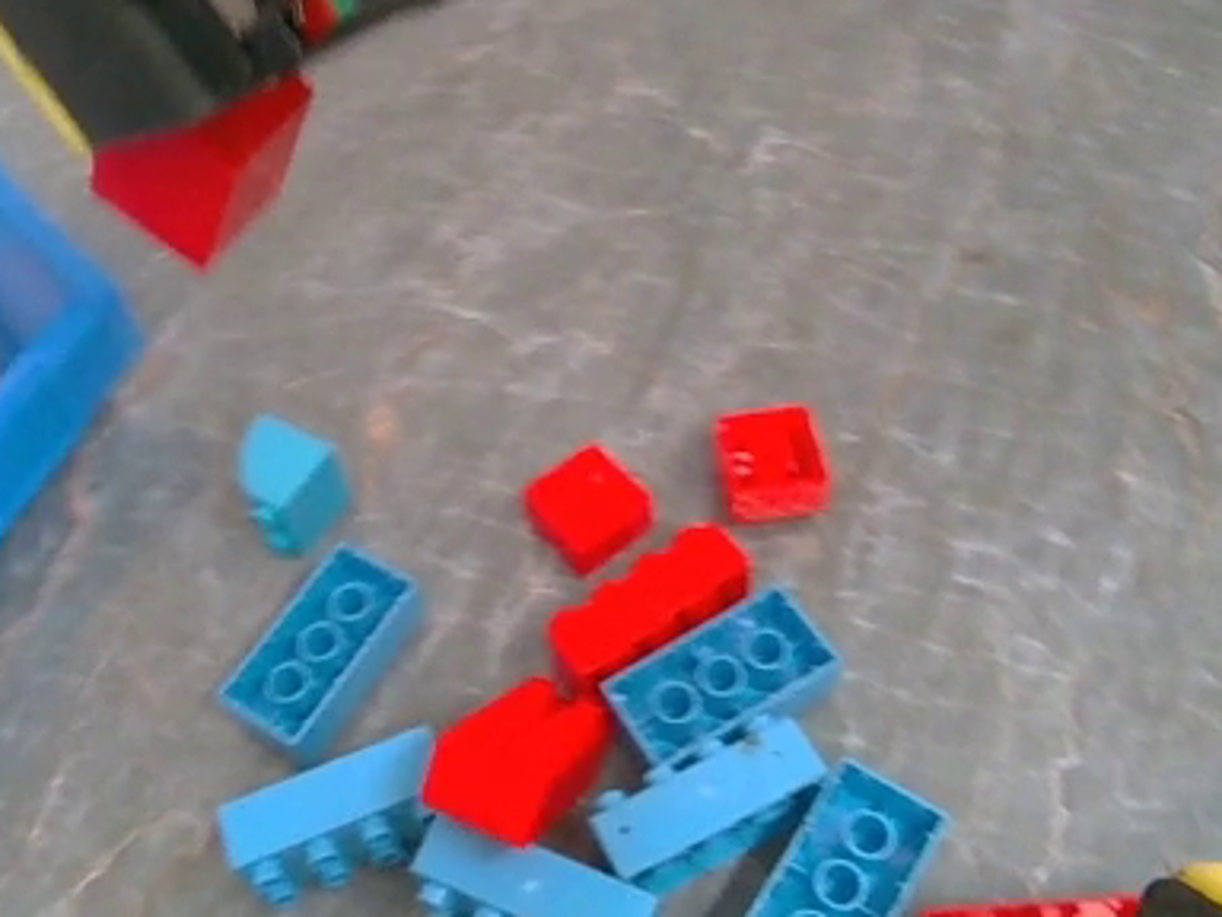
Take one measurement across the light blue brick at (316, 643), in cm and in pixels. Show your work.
Physical size ≈ 3.8 cm
Edge pixels: (282, 616), (374, 689)
Size in the image = √((374 - 282)² + (689 - 616)²) = 117 px
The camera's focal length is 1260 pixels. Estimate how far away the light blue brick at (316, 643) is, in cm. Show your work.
Distance from the camera = focal length · physical size / size in the image = 1260 · 3.8 / 117 = 40.9 cm
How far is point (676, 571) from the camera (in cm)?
37.9
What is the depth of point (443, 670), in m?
0.40
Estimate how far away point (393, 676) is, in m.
0.40
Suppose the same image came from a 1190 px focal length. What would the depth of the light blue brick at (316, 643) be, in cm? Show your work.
Distance from the camera = focal length · physical size / size in the image = 1190 · 3.8 / 117 = 38.6 cm
